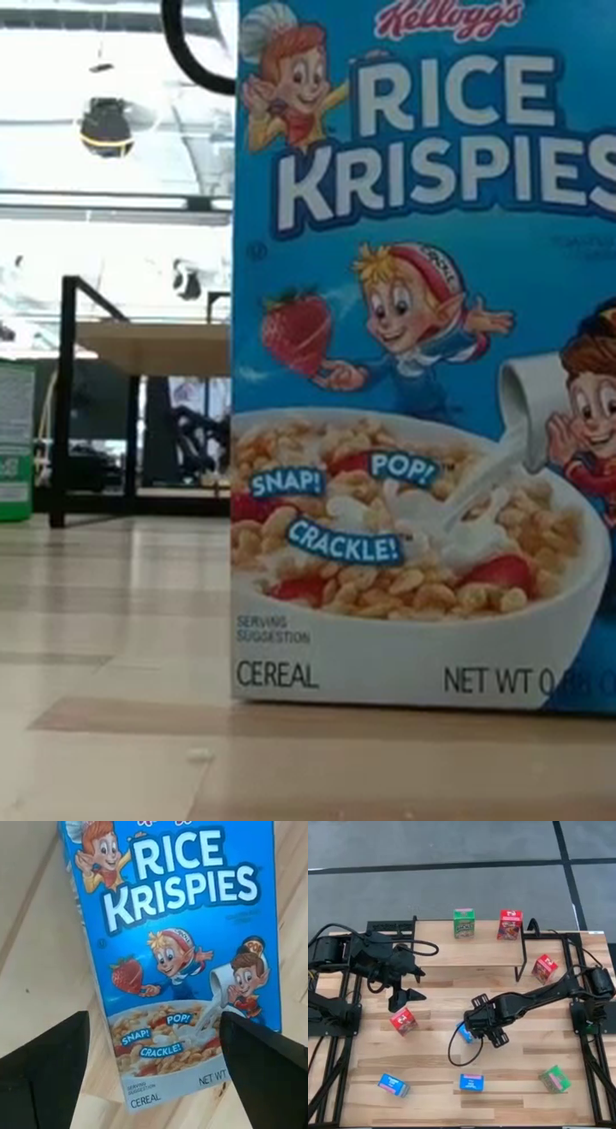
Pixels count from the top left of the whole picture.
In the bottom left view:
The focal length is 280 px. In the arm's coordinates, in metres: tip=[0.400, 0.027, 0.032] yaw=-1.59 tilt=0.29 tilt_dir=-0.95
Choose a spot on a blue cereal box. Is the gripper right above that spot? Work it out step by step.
Blue cereal box: pixel (182, 949)
Where the gripper would land: (156, 1023)
Gap right in the picture ~ 0.007 m
Gap up in the picture ~ 0.029 m
Picture right, in the arm's axes = (cos(yaw), sin(yaw)) = (cos(-1.59), sin(-1.59)) = (-0.019, -1.000)
Picture up, in the arm's axes = (-sin(yaw), cos(yaw)) = (1.000, -0.019)
Move = gap right * picture right + gap up * picture up = 0.007 * (-0.019, -1.000) + 0.029 * (1.000, -0.019) = (0.029, -0.008) m
New position = tip + move = (0.400, 0.027) + (0.029, -0.008) = (0.429, 0.019) m
Distance to move = sqrt(0.029**2 + (-0.008)**2) = 0.030 m
Lined up (within 0.02 m)? 0.030 >= 0.02, so no
